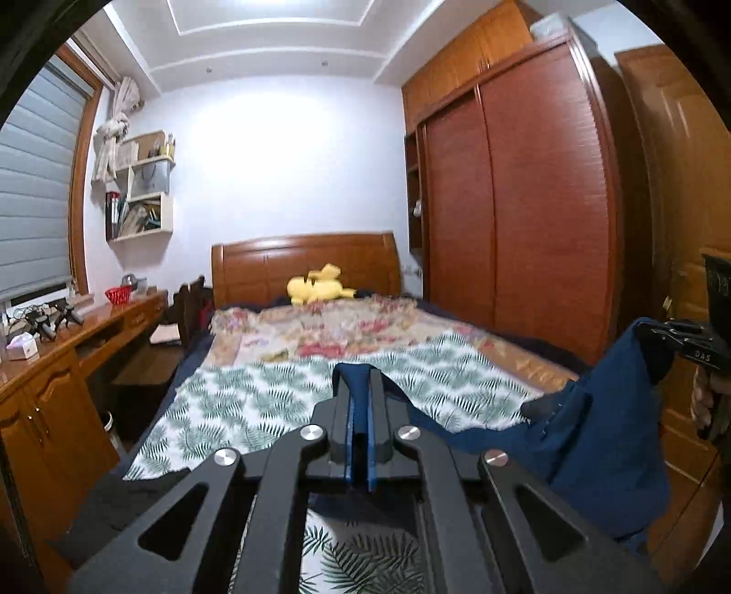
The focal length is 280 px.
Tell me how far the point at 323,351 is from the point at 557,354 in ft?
3.289

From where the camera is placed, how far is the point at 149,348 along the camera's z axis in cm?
135.7

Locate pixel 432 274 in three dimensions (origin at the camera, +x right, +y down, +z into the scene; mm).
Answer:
(503, -214, 2000)

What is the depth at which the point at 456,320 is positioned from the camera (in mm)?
1466

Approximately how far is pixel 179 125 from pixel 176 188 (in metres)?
0.573

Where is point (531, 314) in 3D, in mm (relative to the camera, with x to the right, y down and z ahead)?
(767, 48, 1117)

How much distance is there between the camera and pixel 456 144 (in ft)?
4.784

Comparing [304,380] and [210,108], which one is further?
[210,108]

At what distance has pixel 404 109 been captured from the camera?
7.031ft

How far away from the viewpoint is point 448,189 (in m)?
1.648

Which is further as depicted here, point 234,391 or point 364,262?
point 364,262

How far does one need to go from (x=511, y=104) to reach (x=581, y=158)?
0.478 meters

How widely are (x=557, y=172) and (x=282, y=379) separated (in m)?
1.370

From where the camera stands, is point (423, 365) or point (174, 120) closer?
point (423, 365)

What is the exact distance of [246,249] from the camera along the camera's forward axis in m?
1.969

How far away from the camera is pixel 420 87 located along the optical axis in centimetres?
177.5

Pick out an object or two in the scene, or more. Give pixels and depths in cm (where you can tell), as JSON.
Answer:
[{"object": "dark navy blue fabric garment", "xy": [589, 438]}, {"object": "floral quilt", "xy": [319, 329], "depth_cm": 160.5}, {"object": "blurred yellow plush toy", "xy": [319, 288], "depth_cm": 194.3}, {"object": "slatted red-brown wardrobe", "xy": [525, 205], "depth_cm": 106.5}, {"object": "wooden desk", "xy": [59, 361]}, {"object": "wooden headboard", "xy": [301, 261], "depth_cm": 206.5}]

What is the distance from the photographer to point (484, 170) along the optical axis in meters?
1.280
